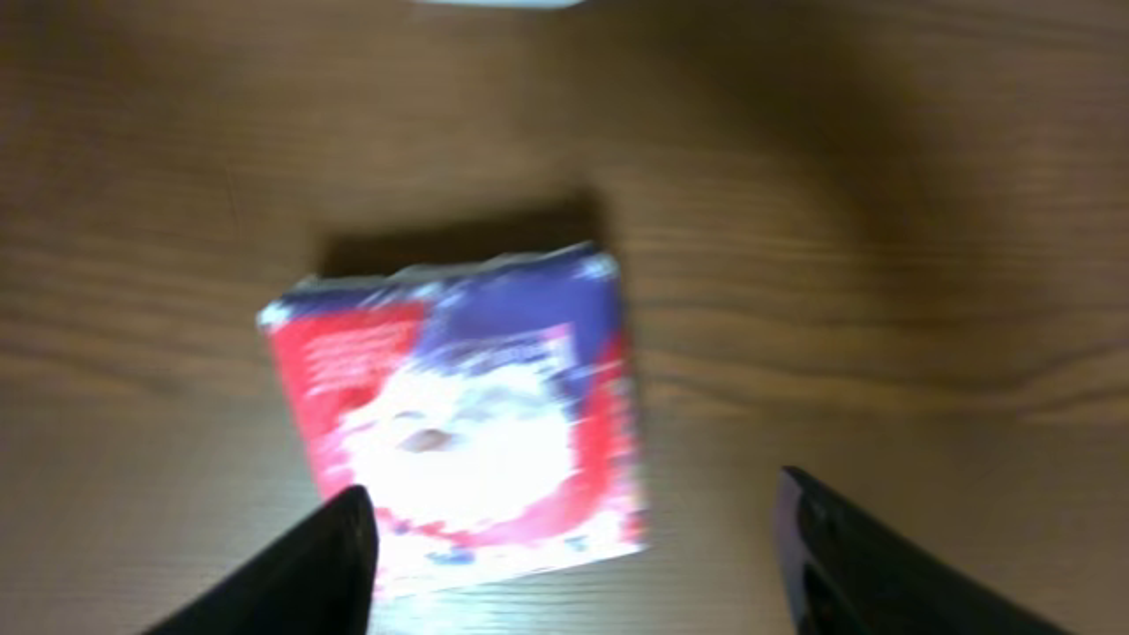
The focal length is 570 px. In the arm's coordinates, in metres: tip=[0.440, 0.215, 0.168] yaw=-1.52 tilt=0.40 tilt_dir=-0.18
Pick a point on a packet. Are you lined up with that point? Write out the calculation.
Packet: at (456, 380)
Where the gripper would land: (529, 399)
Gap right in the picture ≈ -0.026 m
Gap up in the picture ≈ 0.007 m
Picture right, in the arm's axes = (cos(yaw), sin(yaw)) = (cos(-1.52), sin(-1.52)) = (0.051, -0.999)
Picture up, in the arm's axes = (-sin(yaw), cos(yaw)) = (0.999, 0.051)
Move = gap right × picture right + gap up × picture up = -0.026 × (0.051, -0.999) + 0.007 × (0.999, 0.051) = (0.006, 0.026) m
Target = tip + move = (0.440, 0.215) + (0.006, 0.026) = (0.446, 0.241) m
Length of the move = √(0.006² + 0.026²) = 0.027 m
Lined up (within 0.02 m)? 0.027 ≥ 0.02, so no
